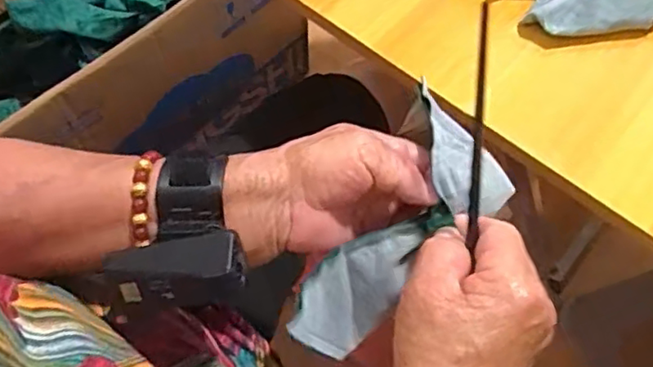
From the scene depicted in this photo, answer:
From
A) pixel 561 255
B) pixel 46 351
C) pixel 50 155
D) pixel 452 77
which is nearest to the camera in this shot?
pixel 46 351

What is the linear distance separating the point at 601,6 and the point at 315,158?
0.262 m

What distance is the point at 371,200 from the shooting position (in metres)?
0.373

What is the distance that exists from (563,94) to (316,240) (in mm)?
222

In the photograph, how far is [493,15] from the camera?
0.465 metres

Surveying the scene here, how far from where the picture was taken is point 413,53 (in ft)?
1.484

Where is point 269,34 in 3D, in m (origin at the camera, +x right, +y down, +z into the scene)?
(-0.079, -0.206, 0.833)

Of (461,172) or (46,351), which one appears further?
(461,172)

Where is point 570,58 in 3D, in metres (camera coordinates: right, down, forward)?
(0.183, -0.094, 0.454)

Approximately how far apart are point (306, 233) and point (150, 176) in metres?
0.089

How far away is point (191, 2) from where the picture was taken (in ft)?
2.241

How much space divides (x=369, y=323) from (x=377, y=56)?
0.657ft

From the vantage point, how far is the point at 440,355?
0.274 m

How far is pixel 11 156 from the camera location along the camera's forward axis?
0.318 m

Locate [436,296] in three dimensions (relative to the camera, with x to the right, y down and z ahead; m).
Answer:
(0.052, 0.053, 0.284)

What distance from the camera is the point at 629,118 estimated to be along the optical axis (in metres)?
0.430

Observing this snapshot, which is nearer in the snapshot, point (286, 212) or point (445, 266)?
point (445, 266)

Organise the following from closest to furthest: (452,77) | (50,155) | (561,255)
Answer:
1. (50,155)
2. (452,77)
3. (561,255)

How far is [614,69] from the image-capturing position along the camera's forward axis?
45.0 centimetres

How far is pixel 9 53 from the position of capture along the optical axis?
0.802m

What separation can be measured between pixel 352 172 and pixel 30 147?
0.175 metres

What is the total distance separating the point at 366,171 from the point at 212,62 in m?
0.503
